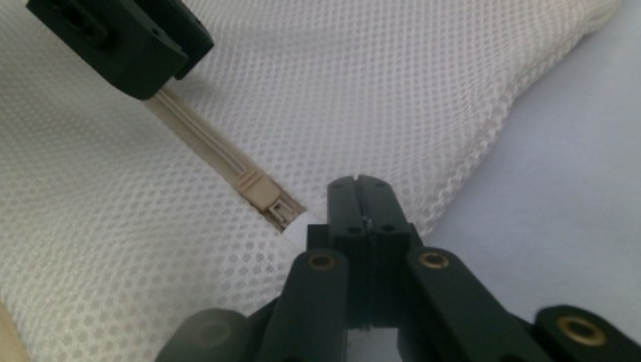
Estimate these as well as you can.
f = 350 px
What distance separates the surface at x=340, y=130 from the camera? I'd estimate 6.5 in.
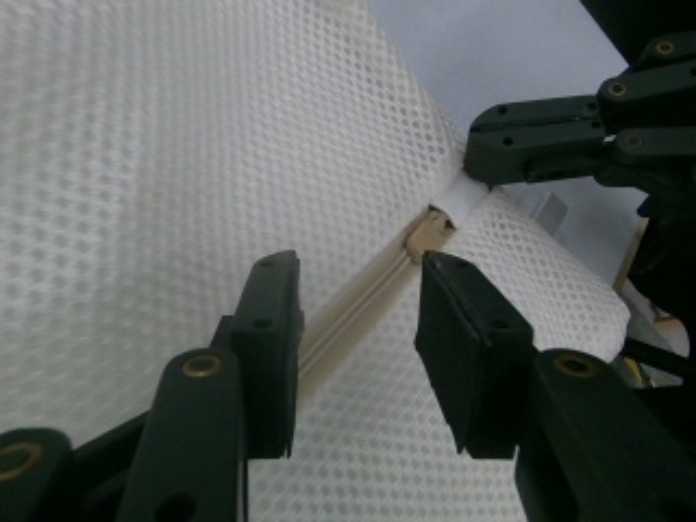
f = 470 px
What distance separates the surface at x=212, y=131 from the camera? I'd estimate 5.7 in.
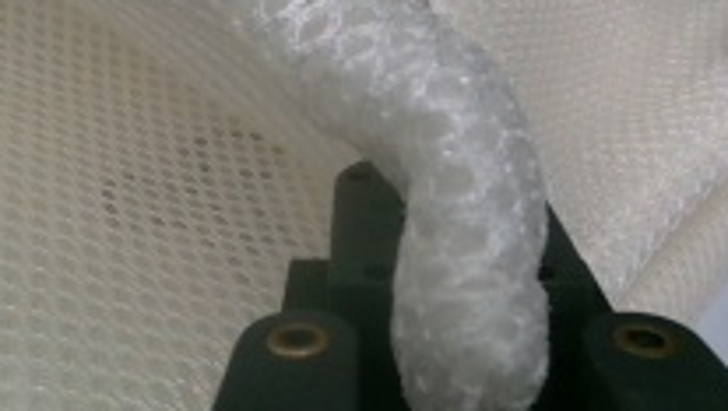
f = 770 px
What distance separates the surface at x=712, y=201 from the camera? I'd estimate 7.3 in.
